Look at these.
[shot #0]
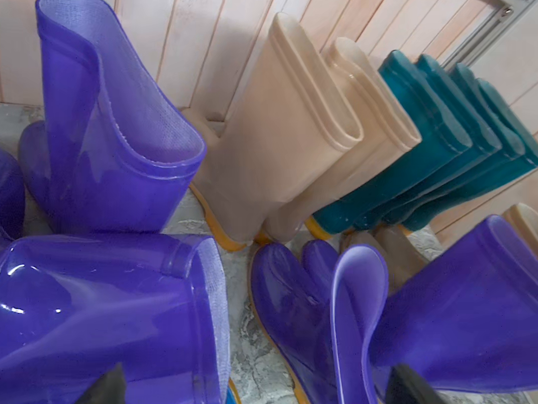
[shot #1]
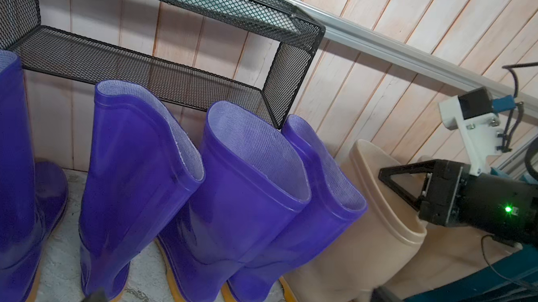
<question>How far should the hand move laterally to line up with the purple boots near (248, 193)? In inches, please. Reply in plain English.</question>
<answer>Around 0.4in to the right.</answer>
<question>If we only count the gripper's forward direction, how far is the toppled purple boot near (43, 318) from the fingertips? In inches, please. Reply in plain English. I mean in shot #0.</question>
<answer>Roughly 4.3in.</answer>
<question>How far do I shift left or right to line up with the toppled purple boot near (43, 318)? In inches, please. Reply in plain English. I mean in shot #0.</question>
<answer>For the toppled purple boot near (43, 318): 5.8in to the left.</answer>
